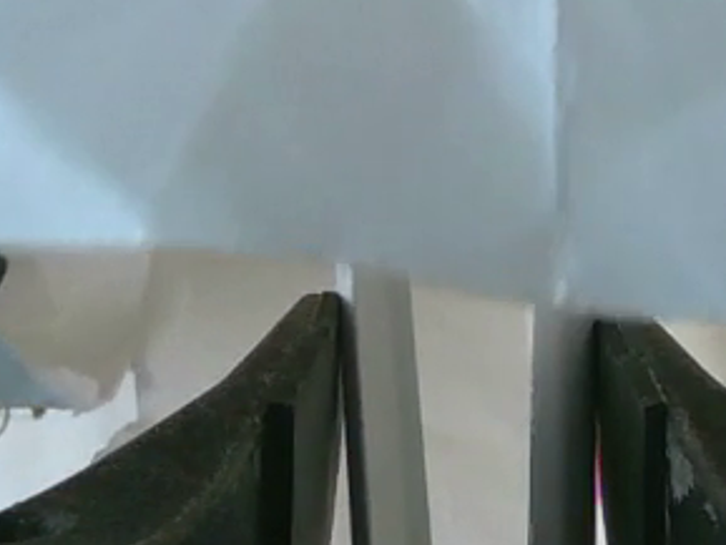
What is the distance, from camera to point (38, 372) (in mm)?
226

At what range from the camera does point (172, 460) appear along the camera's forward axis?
3.63 inches

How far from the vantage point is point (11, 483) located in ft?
4.701

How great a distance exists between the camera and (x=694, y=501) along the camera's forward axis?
7.8cm

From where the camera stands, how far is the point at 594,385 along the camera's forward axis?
130 mm

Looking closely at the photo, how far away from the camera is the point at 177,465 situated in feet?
0.295

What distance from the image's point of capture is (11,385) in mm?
225
